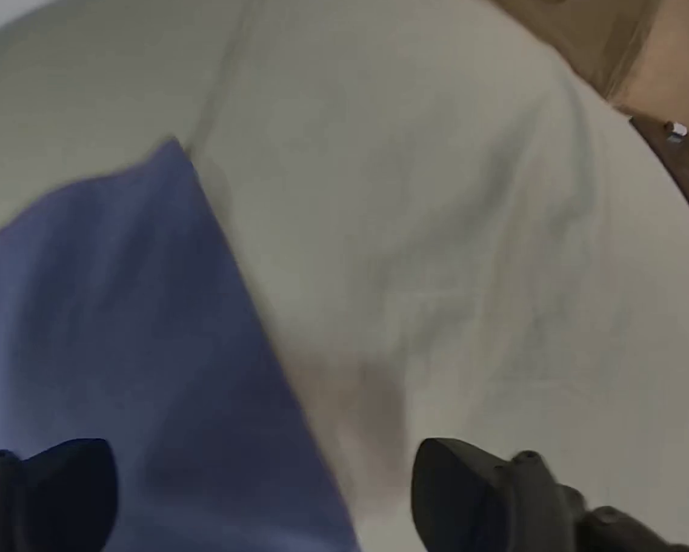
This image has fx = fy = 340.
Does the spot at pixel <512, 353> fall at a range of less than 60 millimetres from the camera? No
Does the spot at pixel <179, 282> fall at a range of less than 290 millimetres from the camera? Yes
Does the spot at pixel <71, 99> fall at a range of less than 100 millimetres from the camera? No
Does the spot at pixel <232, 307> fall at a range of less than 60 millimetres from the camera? No
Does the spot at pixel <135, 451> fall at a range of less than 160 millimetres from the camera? Yes
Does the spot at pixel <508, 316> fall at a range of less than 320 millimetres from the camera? Yes
